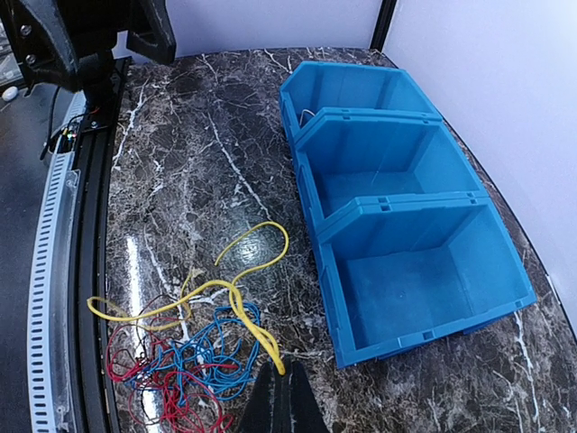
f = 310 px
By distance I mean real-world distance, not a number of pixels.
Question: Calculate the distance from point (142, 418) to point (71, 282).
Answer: Somewhere around 20.0 cm.

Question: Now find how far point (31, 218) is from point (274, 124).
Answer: About 45.7 cm apart.

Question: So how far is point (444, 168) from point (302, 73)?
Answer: approx 28.1 cm

